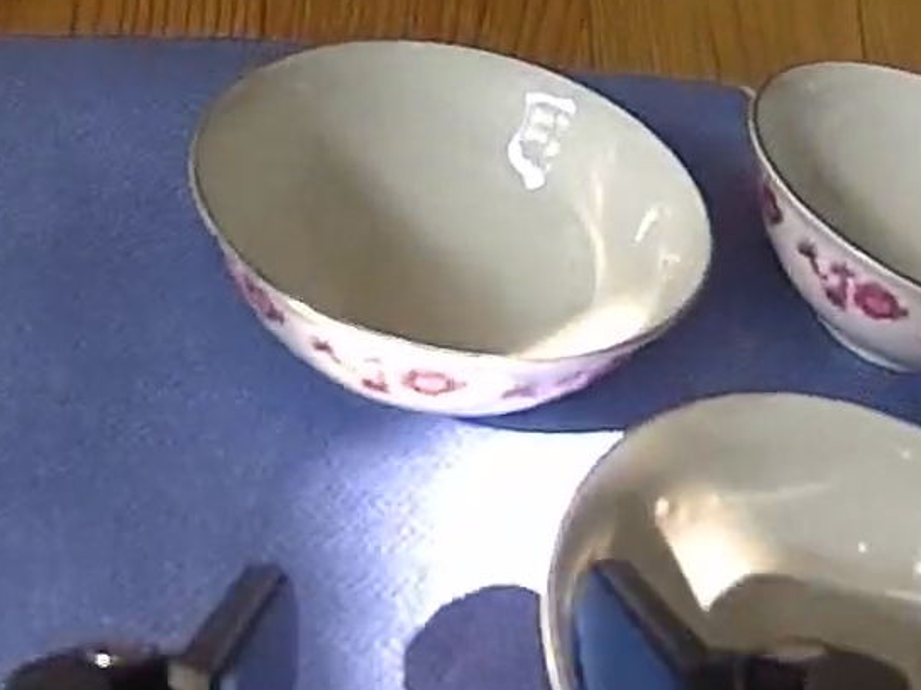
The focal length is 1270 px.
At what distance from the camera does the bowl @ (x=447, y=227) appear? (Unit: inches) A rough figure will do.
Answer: 10 inches
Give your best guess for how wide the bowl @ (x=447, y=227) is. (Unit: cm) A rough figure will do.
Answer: 9 centimetres
